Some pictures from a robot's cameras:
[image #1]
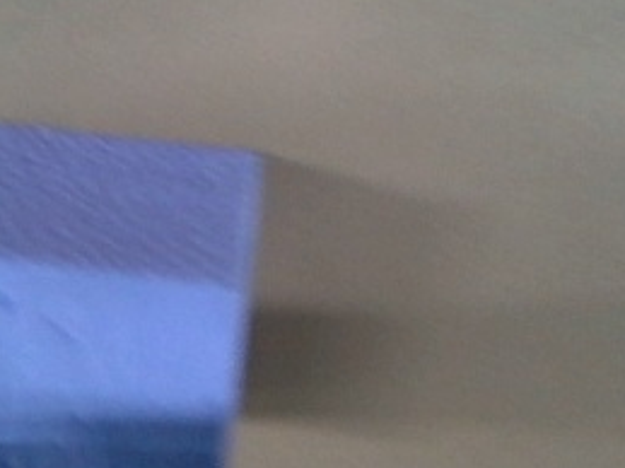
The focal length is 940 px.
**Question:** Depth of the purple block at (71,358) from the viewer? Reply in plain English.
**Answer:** It's about 147mm away.

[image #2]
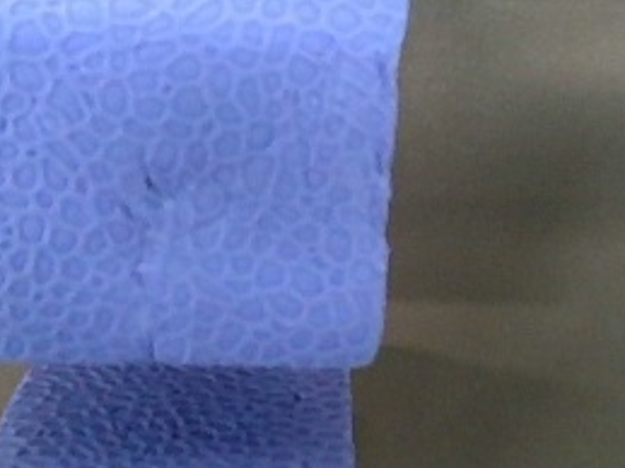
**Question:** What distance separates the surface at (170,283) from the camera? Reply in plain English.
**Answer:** 128mm from the camera.

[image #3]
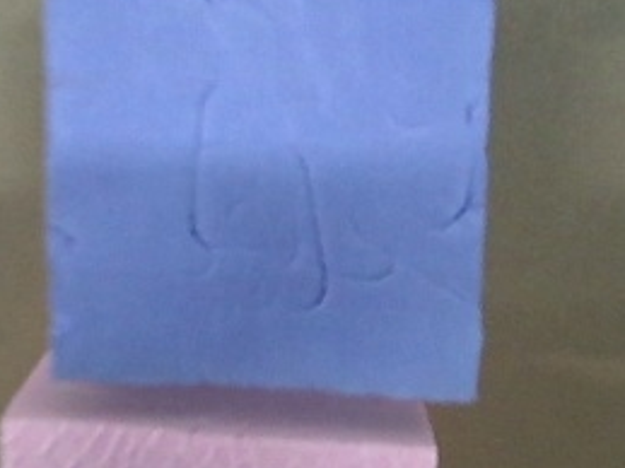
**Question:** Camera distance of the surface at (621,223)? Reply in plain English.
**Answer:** Around 186mm.

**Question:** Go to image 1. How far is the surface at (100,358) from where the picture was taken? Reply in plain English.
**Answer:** 147mm.

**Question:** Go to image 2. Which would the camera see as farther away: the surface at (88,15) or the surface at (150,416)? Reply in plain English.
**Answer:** the surface at (150,416)

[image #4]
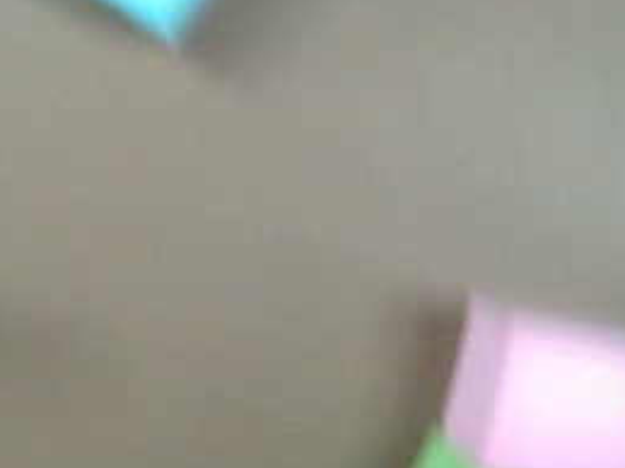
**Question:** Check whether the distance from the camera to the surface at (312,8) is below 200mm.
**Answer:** Nope.

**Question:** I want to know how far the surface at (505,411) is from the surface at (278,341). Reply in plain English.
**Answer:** I get 100mm.

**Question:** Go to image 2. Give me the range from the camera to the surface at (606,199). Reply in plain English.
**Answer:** Estimated at 192mm.

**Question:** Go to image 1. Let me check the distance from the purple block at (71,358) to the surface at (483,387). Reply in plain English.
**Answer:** That's roughly 109mm.

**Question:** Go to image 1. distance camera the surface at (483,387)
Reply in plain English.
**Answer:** Its depth is about 222mm.

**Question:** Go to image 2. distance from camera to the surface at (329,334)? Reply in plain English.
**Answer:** Approximately 133mm.

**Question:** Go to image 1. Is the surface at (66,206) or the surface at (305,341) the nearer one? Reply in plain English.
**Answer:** The surface at (66,206) is nearer the lens.

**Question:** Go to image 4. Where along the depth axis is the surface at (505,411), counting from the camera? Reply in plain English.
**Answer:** I'd estimate 356mm.

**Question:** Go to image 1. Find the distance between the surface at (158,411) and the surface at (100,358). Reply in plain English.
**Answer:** My estimate is 13mm.

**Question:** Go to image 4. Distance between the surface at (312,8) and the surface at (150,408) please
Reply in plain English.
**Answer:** About 183mm apart.

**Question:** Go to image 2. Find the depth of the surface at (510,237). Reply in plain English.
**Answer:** The camera is 193mm from the surface at (510,237).

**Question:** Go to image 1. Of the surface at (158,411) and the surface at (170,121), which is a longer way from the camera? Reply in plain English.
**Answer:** I think the surface at (170,121).

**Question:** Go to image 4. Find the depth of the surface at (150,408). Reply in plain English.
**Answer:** Maybe 399mm.

